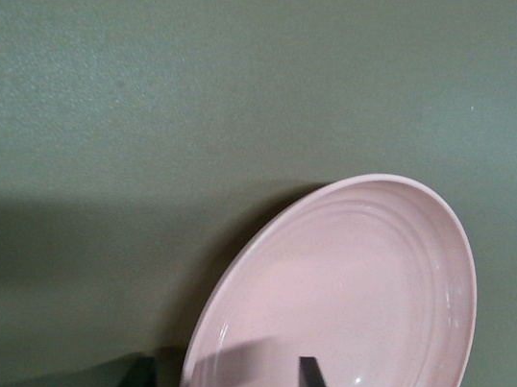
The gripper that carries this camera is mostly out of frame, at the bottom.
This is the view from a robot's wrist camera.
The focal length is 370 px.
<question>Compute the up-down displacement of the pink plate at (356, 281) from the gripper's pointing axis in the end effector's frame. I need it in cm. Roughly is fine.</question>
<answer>up: 3 cm</answer>
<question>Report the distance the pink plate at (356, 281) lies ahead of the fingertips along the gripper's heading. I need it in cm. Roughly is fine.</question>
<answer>around 5 cm</answer>
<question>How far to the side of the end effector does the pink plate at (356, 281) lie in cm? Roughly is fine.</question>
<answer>right: 7 cm</answer>
